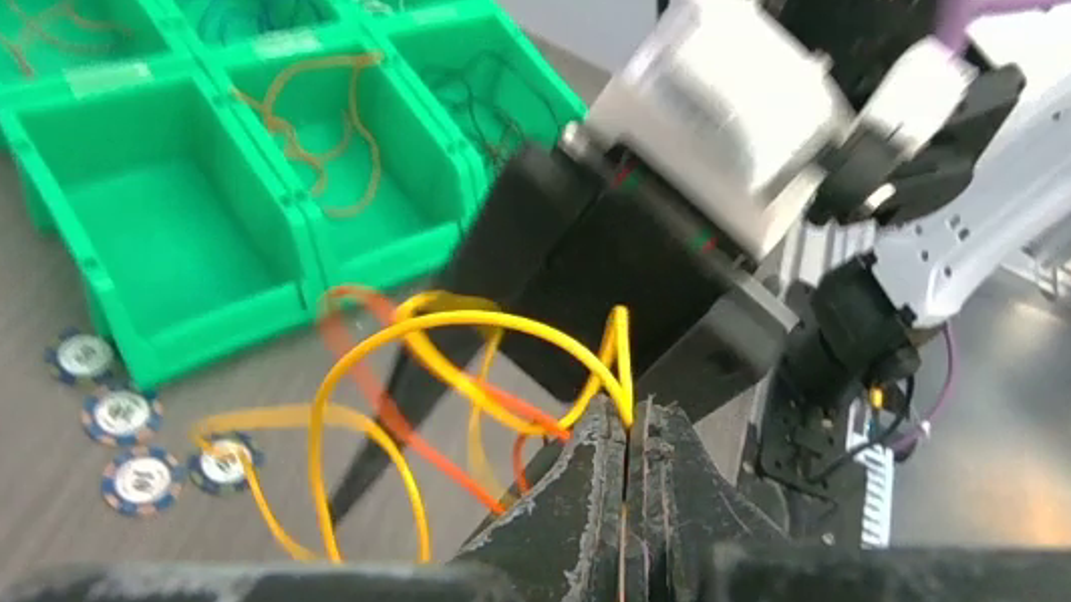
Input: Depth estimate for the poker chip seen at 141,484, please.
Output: ~0.491 meters
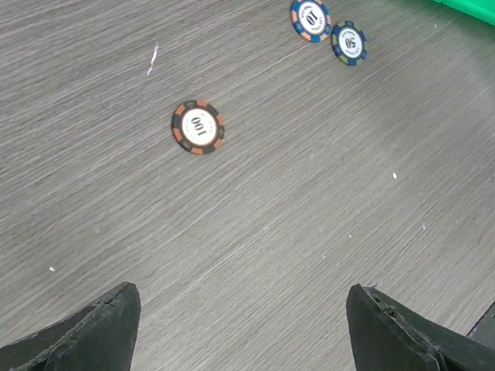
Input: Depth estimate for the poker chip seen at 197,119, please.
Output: ~0.317 meters
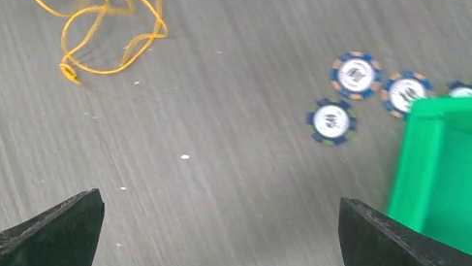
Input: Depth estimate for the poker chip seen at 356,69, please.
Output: ~0.351 meters
